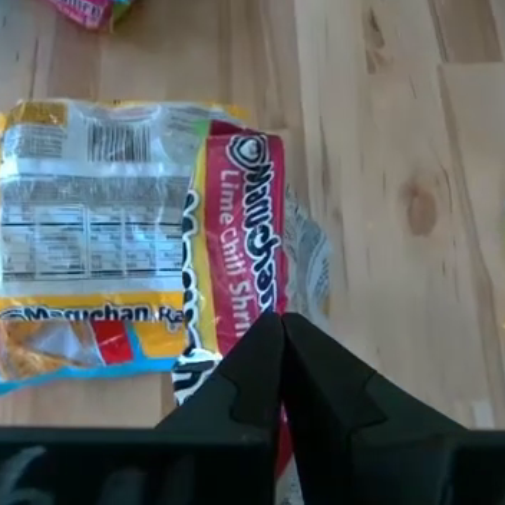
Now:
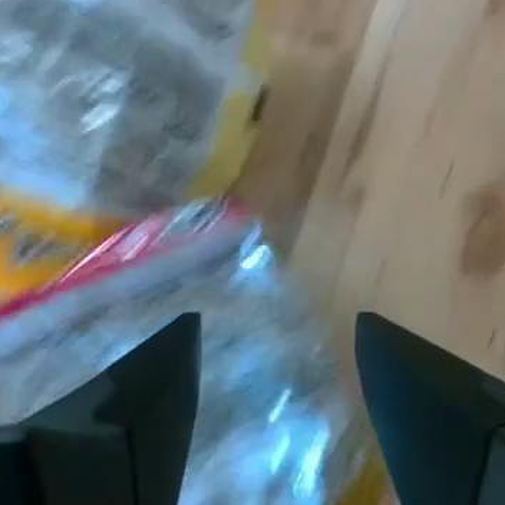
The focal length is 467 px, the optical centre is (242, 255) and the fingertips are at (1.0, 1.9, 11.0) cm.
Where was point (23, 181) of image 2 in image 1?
[167, 284]
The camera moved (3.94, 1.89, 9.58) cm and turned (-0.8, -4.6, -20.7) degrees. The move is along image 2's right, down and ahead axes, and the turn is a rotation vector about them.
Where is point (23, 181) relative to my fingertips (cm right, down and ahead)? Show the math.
Same point in image 1: (167, 284)
Lens distortion: small
Without the rotation = (167, 284) rotated by (0.8, 4.6, 20.7) degrees = (200, 256)
Shift in x = 200 - 23 = 177 px
Pixels from centre = 200 - 242 = -42 px
Depth = (focal length * move right - pixels from centre * move ahead) / shift = (467 * 3.94 - (-42) * 9.58) / 177 = (1839.98 - (-402.36)) / 177 = 2242.34 / 177 = 12.7 cm
Right of the camera = (x - centre x) * depth / focal length = (23 - 242) * 12.7 / 467 = -6.0 cm
Down from the camera = (y - centre y) * depth / focal length = (181 - 255) * 12.7 / 467 = -2.0 cm
Offset = (right, down, depth) - fingertips = (-6.0, -2.0, 12.7) - (1.0, 1.9, 11.0) = (-7.0, -3.9, 1.7) cm
Between the fingers? no
